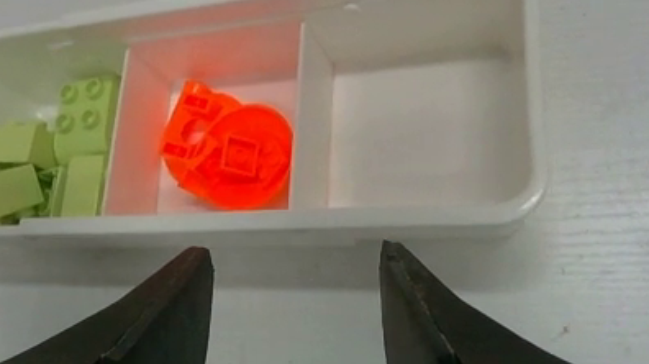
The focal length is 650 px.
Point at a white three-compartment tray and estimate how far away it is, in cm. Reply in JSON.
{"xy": [400, 71], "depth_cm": 28.3}
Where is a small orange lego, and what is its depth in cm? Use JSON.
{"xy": [225, 146], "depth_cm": 27.0}
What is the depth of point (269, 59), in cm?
29.2
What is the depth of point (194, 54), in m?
0.293
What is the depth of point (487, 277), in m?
0.249
